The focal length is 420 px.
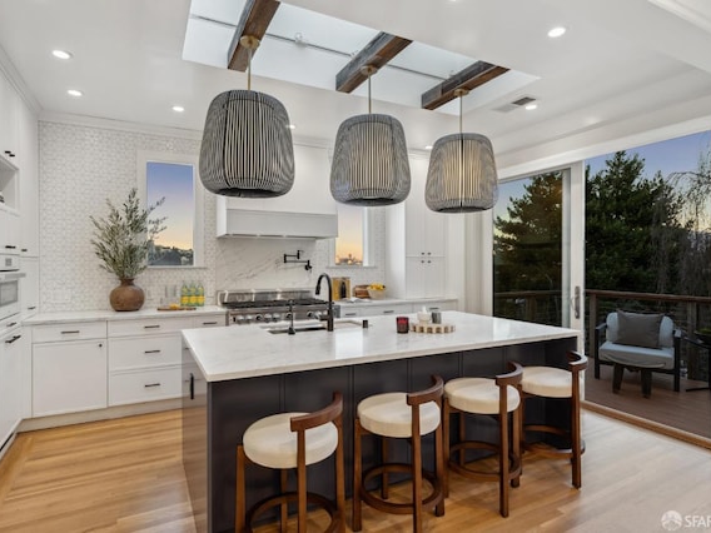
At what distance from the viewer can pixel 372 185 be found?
2.49 m

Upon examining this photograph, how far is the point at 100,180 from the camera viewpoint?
13.6 ft

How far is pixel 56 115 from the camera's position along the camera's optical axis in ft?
12.9

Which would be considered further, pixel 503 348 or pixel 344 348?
pixel 503 348

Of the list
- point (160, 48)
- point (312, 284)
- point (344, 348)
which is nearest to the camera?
point (344, 348)

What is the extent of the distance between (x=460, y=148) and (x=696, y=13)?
1.29 meters

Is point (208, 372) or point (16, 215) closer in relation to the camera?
point (208, 372)

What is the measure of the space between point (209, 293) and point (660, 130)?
4.46m

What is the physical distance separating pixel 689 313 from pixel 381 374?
116 inches

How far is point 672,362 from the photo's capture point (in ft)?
12.3

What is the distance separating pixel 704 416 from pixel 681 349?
0.54 metres

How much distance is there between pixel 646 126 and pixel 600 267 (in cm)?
134

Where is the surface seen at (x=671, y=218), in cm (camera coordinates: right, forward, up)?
(270, 368, 41)

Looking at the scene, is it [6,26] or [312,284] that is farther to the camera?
[312,284]

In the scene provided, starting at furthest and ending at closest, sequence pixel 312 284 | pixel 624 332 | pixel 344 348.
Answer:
pixel 312 284
pixel 624 332
pixel 344 348

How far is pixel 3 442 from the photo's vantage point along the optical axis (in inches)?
113

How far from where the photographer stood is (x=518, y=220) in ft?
16.6

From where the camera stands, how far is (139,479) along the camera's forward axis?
265 cm

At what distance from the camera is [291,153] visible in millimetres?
2227

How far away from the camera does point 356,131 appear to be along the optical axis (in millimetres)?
2561

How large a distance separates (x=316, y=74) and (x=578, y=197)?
111 inches

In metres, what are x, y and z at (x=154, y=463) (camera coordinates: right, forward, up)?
(-1.39, 2.88, -1.36)

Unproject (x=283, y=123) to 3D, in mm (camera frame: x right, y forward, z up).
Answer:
(-380, 2208, 754)
